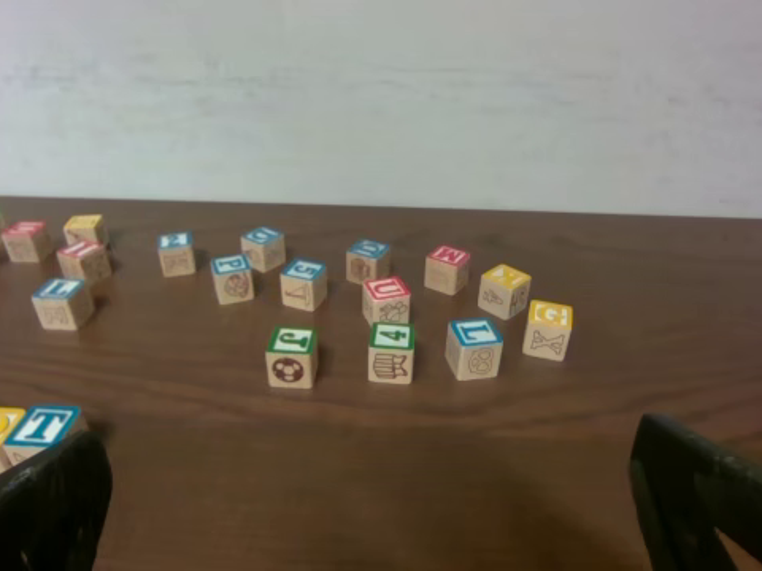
What's the straight-line gap from fingertip to the block near (475, 346)? Give it in cm. 26.4
do i go right to grab the cube near (305, 276)? (yes/no) No.
From the fingertips, how far forward (along the gripper axis) is the cube near (305, 276)? Give it in cm. 31.3
